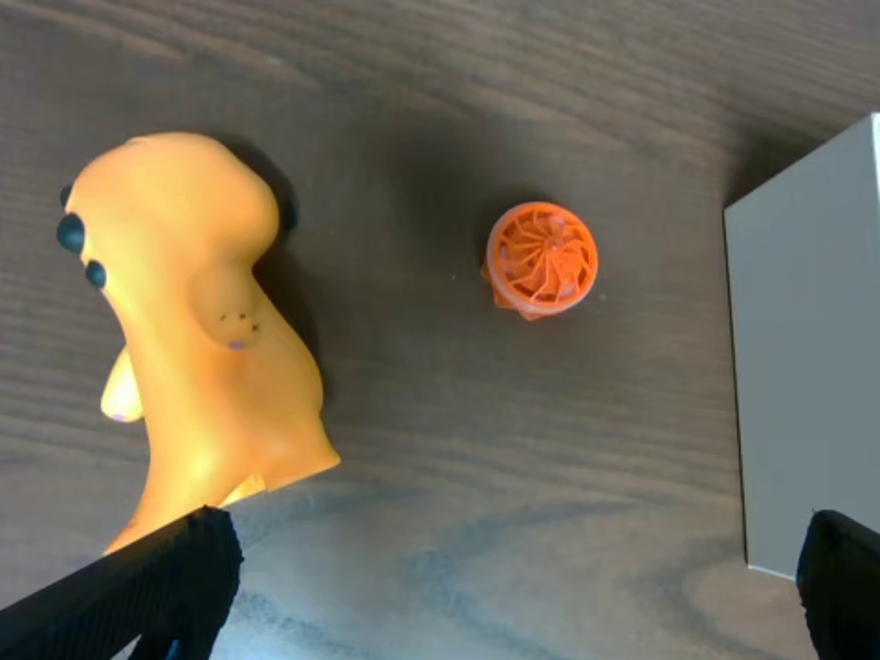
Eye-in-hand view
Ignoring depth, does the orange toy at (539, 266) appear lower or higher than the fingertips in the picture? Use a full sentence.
In the picture, the orange toy at (539, 266) appears higher than the fingertips.
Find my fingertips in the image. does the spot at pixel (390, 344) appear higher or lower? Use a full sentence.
The spot at pixel (390, 344) is higher in the image.
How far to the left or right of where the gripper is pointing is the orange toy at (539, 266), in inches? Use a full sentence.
The TCP must translate sideways to align with the orange toy at (539, 266), by 0.5 in to the right.
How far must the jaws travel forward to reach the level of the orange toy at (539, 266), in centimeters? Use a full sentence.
The axial distance from the jaws to the orange toy at (539, 266) is 18.0 cm.
